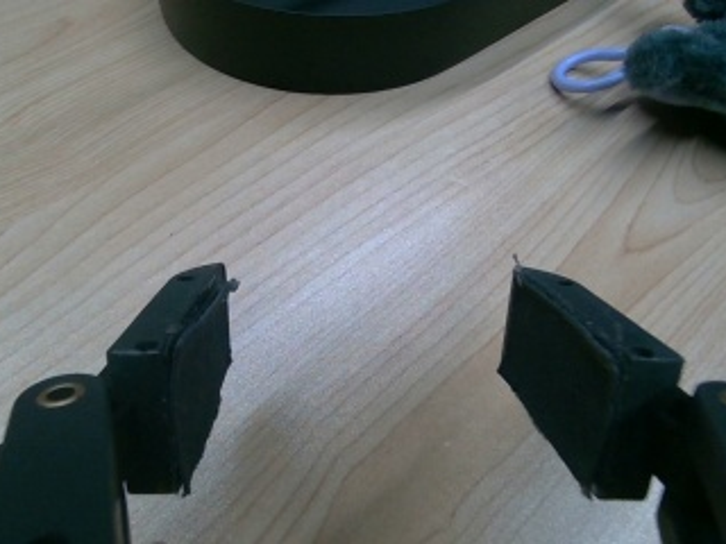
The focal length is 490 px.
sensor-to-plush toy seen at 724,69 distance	15 cm
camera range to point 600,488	7 cm
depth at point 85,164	16 cm
